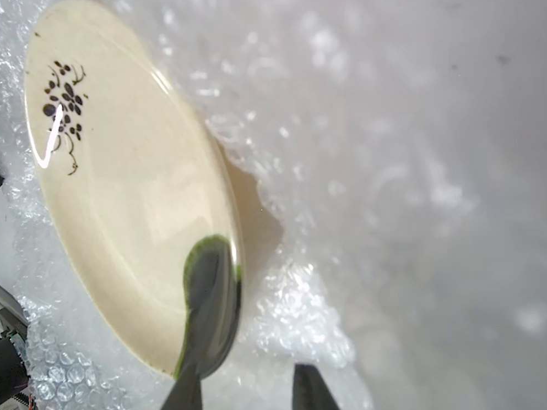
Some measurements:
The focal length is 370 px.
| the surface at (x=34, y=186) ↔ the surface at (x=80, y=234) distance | 7.7cm |
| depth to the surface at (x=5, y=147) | 25.3cm |
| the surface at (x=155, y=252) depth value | 17.4cm |
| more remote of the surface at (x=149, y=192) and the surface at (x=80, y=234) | The surface at (x=80, y=234) |
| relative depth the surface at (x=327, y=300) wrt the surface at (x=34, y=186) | -12.3cm |
